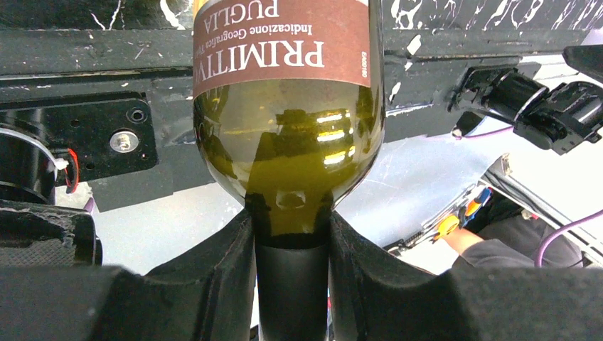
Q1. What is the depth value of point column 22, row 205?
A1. About 13.5 centimeters

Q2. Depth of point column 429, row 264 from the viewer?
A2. About 103.0 centimeters

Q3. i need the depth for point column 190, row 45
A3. About 22.5 centimeters

